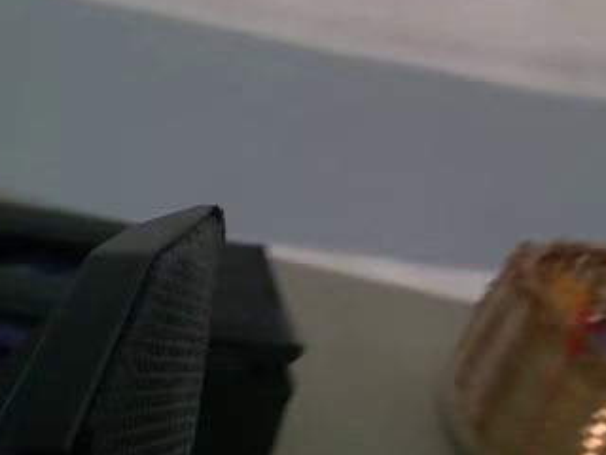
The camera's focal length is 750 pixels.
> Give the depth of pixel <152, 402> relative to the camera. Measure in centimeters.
Approx. 7.7 centimeters
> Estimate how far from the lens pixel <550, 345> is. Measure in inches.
Approx. 14.8 inches
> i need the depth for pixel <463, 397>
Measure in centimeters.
Approx. 43.4 centimeters
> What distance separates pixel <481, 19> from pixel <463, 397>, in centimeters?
Approx. 41.5 centimeters
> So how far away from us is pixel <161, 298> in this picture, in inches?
Approx. 3.1 inches
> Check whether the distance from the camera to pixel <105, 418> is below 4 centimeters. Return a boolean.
False
